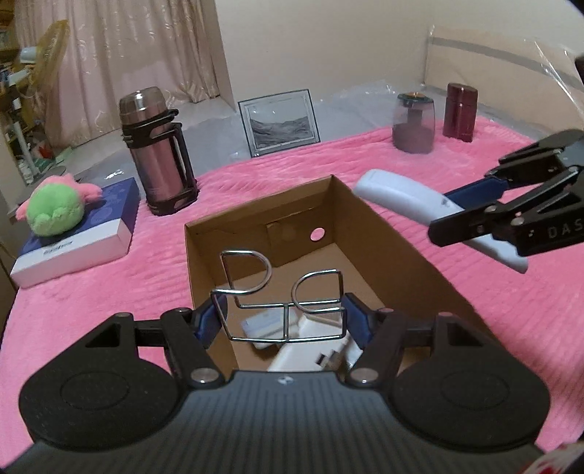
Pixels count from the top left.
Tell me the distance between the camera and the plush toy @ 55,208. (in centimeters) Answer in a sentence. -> It's about 43.0 cm away.
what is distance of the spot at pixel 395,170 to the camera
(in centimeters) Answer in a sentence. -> I'd say 59.1 cm.
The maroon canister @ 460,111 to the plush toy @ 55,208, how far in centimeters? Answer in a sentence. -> It's about 112.8 cm.
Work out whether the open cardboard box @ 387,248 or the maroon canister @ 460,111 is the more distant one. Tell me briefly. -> Looks like the maroon canister.
